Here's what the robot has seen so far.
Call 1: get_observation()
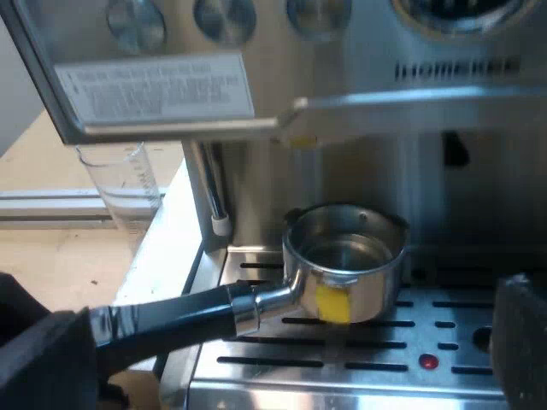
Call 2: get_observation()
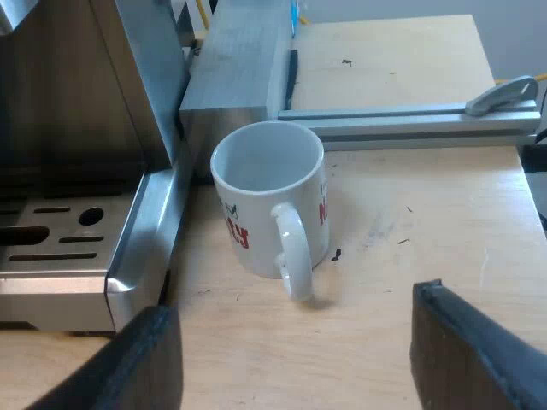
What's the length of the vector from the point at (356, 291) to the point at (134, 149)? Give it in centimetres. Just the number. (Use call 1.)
27.6

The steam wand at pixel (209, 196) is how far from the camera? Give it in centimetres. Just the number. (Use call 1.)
36.0

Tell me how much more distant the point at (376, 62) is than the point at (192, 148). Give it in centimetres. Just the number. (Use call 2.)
14.4

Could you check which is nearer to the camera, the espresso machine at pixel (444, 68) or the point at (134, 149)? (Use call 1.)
espresso machine at pixel (444, 68)

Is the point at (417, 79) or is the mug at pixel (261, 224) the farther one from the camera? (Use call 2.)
point at (417, 79)

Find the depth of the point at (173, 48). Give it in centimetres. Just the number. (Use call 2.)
45.7

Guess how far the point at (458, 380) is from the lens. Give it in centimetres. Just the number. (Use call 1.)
29.2

